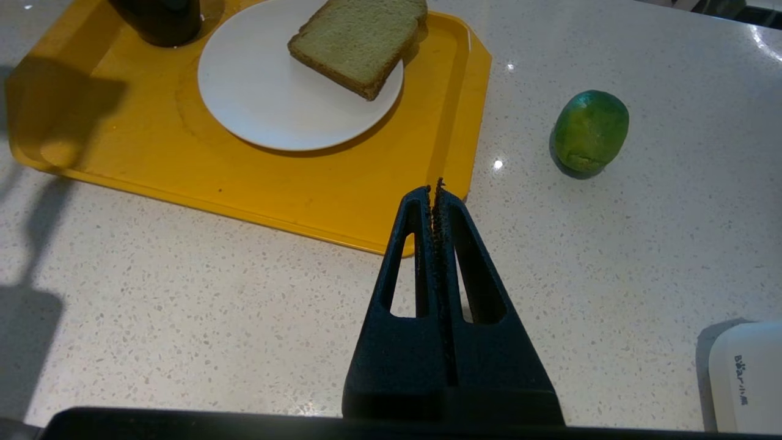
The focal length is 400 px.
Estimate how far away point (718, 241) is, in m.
0.358
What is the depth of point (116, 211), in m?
0.344
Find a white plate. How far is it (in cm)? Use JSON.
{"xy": [278, 104], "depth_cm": 37.5}
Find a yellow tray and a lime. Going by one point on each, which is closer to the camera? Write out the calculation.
Yellow tray: pixel (112, 126), depth ≈ 38.1 cm
Lime: pixel (593, 123), depth ≈ 34.1 cm
Comparison: 34.1 < 38.1
Closer: lime
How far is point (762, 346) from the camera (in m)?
0.291
